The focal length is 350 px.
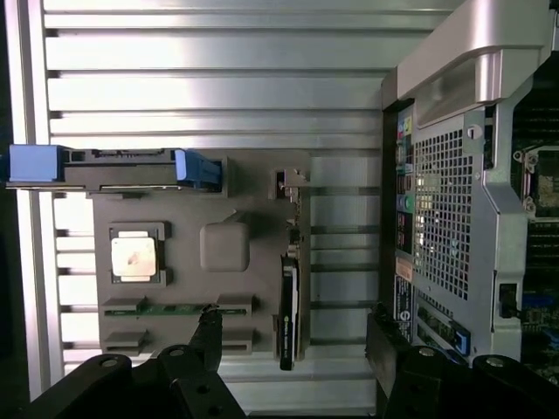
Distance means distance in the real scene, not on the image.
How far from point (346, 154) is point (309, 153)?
3.7 cm

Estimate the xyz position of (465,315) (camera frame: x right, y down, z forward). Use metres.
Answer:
(0.120, 0.066, 0.220)

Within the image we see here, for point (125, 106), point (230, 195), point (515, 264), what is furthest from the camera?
point (125, 106)

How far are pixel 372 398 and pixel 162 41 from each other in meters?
0.43

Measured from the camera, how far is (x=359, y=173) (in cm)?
35.2

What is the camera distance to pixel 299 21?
0.34m

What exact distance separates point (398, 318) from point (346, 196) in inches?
5.28

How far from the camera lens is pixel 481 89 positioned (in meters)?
0.19

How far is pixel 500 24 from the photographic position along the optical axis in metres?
0.18

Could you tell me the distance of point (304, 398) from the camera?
1.204ft

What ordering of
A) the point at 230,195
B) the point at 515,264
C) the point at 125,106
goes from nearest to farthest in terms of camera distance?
the point at 515,264 → the point at 230,195 → the point at 125,106

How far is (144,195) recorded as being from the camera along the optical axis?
0.34m

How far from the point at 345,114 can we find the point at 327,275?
0.17 metres

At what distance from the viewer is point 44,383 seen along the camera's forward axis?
362mm

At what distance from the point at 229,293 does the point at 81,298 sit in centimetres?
15.6

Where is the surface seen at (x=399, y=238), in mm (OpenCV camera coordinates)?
(117, 24, 332)

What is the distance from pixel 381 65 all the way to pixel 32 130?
0.36m

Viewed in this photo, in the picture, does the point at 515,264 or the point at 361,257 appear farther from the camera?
the point at 361,257

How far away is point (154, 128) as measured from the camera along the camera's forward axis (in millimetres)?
347

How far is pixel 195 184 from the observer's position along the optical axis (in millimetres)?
219

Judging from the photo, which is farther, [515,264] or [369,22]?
[369,22]

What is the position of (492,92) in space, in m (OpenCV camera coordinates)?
(0.119, -0.067, 0.190)
